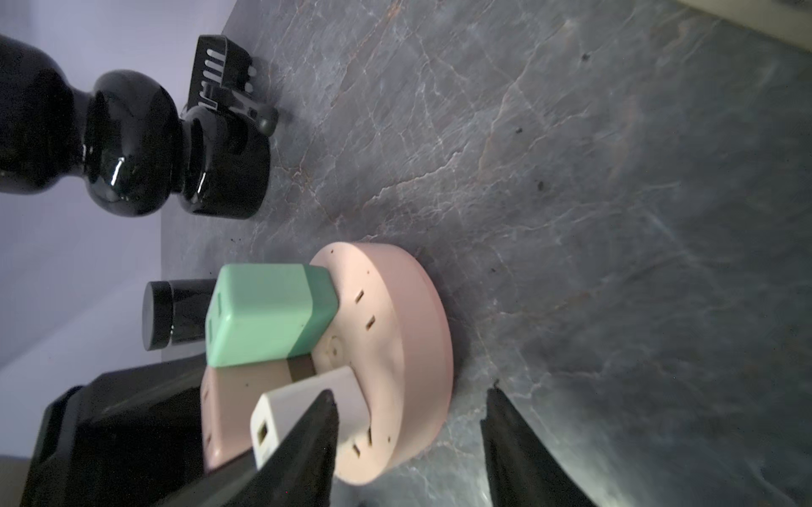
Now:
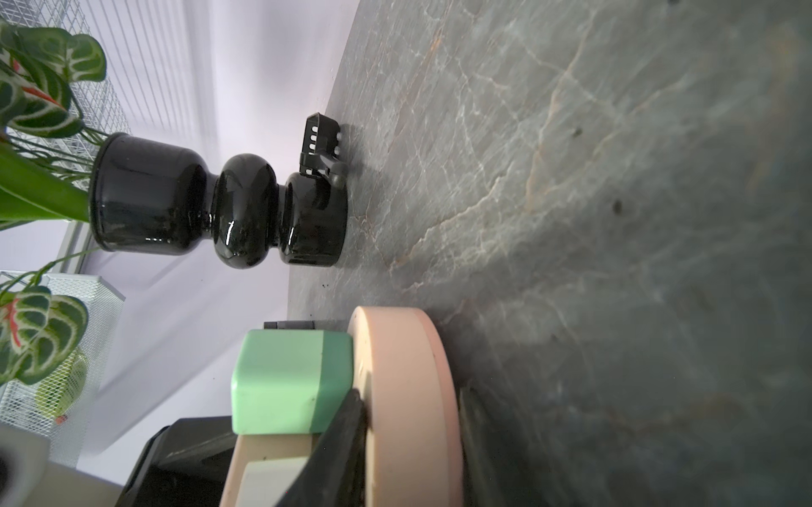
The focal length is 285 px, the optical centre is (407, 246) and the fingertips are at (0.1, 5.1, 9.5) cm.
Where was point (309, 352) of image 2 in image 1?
[295, 283]
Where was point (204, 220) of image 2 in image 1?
[74, 151]
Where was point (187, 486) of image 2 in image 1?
[130, 438]
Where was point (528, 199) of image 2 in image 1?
[480, 173]
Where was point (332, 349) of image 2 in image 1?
[315, 280]
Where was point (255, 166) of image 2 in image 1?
[147, 91]
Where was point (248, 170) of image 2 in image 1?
[138, 95]
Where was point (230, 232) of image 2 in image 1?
[118, 170]
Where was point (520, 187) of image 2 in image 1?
[474, 163]
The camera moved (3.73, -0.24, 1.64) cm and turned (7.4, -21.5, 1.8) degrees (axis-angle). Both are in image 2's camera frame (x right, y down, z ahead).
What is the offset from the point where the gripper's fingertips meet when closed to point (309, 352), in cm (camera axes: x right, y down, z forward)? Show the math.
Match in image 1: (295, 283)
Lens distortion: small
With the camera's turn undone = (295, 283) rotated by (-7.4, 21.5, -1.8) degrees = (408, 319)
Parallax in x = 408 - 309 = 99 px
Pixels from centre = 408 - 407 = 1 px
Depth = (focal length · move right - pixels from centre · move ahead) / parallax = (285 · 3.73 - 1 · 1.64) / 99 = (1063.05 - 1.64) / 99 = 1061.41 / 99 = 10.7 cm
Right of the camera ≈ -3.7 cm
Down from the camera ≈ 3.7 cm
From the fingertips = (right, down, depth) - fingertips = (-3.7, 3.7, 10.7) - (0.1, 5.1, 9.5) = (-3.8, -1.4, 1.2) cm
Would the fingertips close on that exact spot? no
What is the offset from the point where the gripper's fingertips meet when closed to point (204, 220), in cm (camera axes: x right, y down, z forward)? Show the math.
Match in image 1: (74, 151)
Lens distortion: small
With the camera's turn undone = (74, 151) rotated by (-7.4, 21.5, -1.8) degrees = (259, 216)
Parallax in x = 259 - 204 = 55 px
Pixels from centre = 259 - 407 = -148 px
Depth = (focal length · move right - pixels from centre · move ahead) / parallax = (285 · 3.73 - (-148) · 1.64) / 55 = (1063.05 - (-242.72)) / 55 = 1305.77 / 55 = 23.7 cm
Right of the camera ≈ -17.0 cm
Down from the camera ≈ -2.0 cm
From the fingertips = (right, down, depth) - fingertips = (-17.0, -2.0, 23.7) - (0.1, 5.1, 9.5) = (-17.1, -7.1, 14.2) cm
Would the fingertips close on that exact spot? no
